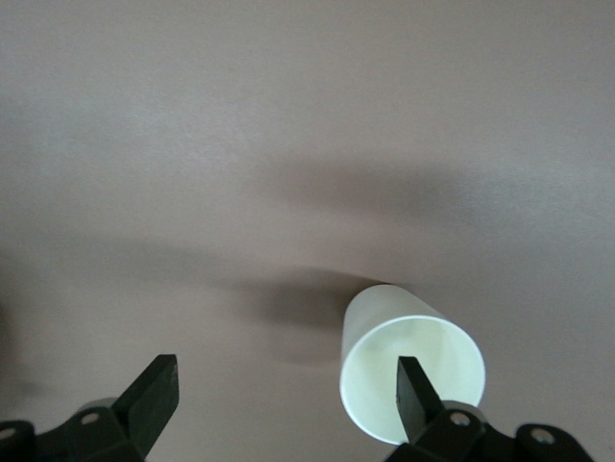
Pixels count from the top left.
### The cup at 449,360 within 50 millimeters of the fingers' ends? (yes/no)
no

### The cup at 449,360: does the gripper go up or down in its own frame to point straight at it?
down

